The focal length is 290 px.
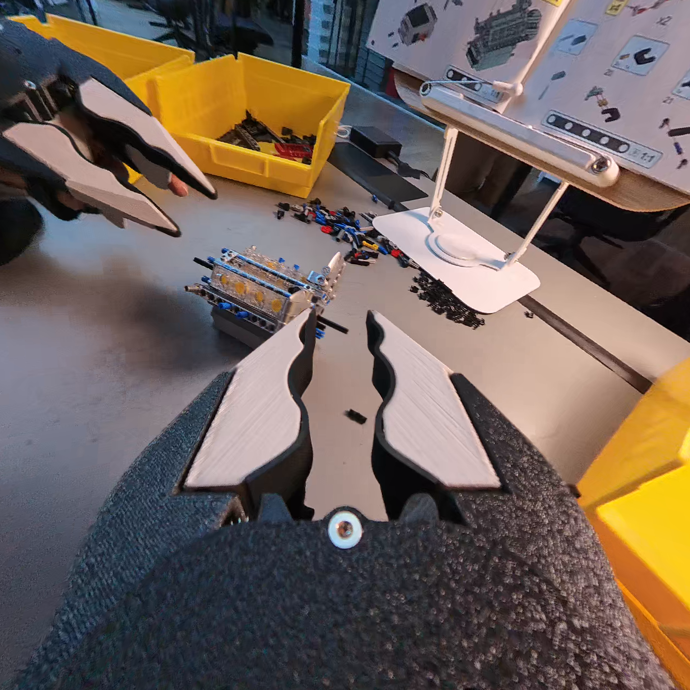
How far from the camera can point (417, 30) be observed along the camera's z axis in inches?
11.49

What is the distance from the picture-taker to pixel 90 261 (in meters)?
0.285

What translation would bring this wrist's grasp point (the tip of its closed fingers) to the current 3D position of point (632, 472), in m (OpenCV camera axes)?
(0.165, 0.088, 0.014)

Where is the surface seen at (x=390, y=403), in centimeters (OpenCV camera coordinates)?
(1.3, 1.7, 8.4)

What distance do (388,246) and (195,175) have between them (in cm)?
25.2

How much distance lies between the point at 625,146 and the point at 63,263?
50.7cm

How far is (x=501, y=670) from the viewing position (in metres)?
0.038

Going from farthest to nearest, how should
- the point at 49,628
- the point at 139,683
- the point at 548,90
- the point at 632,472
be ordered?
1. the point at 548,90
2. the point at 632,472
3. the point at 49,628
4. the point at 139,683

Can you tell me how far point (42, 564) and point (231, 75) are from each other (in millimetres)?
692

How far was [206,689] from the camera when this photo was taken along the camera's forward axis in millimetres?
36

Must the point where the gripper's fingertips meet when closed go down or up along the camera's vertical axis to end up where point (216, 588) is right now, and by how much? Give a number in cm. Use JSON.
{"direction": "down", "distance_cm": 5.2}

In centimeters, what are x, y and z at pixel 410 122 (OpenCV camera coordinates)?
(84.5, -287.2, 372.9)

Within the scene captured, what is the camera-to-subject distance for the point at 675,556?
0.209 metres

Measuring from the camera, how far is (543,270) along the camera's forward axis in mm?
449

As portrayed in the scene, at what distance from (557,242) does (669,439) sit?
2115 mm

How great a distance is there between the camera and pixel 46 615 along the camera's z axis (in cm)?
13.9

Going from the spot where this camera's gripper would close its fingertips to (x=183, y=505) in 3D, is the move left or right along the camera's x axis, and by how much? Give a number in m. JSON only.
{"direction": "left", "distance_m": 0.033}

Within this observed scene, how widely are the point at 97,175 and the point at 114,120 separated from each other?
0.150 ft

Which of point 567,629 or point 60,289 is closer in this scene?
point 567,629

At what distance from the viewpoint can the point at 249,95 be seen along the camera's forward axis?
56.9 cm

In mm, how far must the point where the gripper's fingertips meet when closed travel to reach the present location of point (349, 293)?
182

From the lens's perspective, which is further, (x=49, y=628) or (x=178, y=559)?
(x=49, y=628)

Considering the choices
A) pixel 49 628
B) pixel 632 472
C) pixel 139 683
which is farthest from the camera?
pixel 632 472

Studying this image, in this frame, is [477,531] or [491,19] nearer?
[477,531]

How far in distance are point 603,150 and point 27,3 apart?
306.9 cm

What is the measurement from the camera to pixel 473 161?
7.245 feet

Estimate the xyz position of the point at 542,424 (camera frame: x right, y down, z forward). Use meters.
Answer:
(0.182, 0.073, 0.266)
